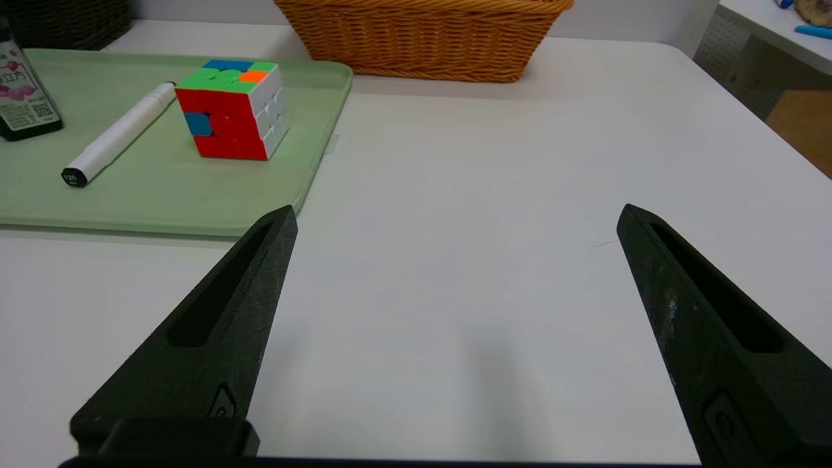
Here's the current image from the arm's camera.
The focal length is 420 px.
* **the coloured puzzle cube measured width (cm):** 7.6
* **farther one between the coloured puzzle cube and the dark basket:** dark basket
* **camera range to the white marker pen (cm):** 31.0
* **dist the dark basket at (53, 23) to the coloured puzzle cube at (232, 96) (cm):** 31.9
